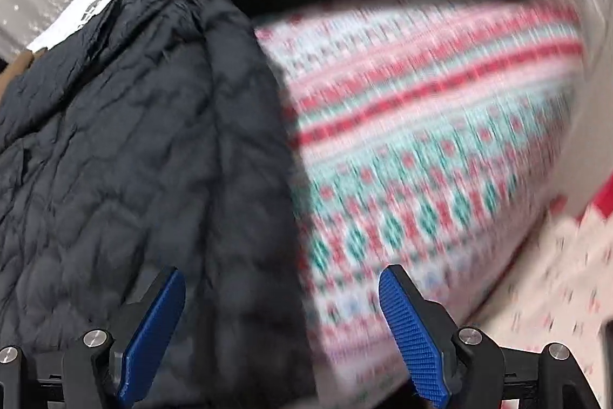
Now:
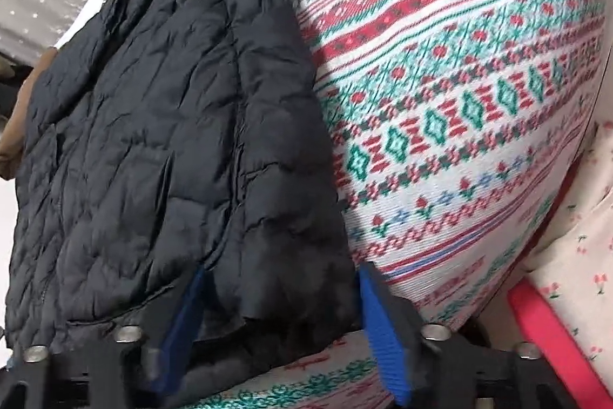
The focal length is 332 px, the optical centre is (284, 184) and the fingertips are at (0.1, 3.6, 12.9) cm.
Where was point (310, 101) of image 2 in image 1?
[284, 199]
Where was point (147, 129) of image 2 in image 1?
[125, 189]
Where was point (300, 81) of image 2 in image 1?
[276, 175]
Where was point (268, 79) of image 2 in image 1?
[248, 166]
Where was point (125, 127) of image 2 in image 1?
[104, 177]
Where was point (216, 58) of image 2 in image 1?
[198, 130]
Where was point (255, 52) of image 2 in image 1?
[238, 136]
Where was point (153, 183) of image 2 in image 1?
[129, 250]
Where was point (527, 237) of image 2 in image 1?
[465, 316]
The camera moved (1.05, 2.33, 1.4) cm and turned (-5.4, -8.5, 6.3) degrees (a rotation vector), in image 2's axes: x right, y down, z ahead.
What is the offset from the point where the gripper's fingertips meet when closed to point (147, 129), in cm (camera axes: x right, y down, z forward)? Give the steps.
Match in image 1: (125, 189)
Lens distortion: too large to triangulate
Estimated depth: about 18.9 cm
Right of the camera: about -8.4 cm
Down from the camera: about -3.3 cm
From the fingertips = (right, down, depth) - fingertips = (-8.4, -3.3, 18.9) - (0.1, 3.6, 12.9) = (-8.5, -6.9, 6.0) cm
Between the fingers? no
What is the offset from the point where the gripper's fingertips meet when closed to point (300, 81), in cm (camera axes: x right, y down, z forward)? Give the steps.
Match in image 1: (276, 175)
Lens distortion: small
With the camera's turn undone = (276, 175) rotated by (5.4, 8.5, -6.3) degrees = (323, 142)
Shift in y = 142 - 81 = 61 px
Pixels from centre = 142 - 184 = -42 px
Depth = (focal length * move down - pixels from centre * move ahead) / shift = (332 * 2.33 - (-42) * 1.4) / 61 = (773.56 - (-58.8)) / 61 = 832.36 / 61 = 13.6 cm
Right of the camera: about 0.7 cm
Down from the camera: about -4.4 cm
From the fingertips = (right, down, depth) - fingertips = (0.7, -4.4, 13.6) - (0.1, 3.6, 12.9) = (0.6, -8.0, 0.7) cm
Between the fingers? no
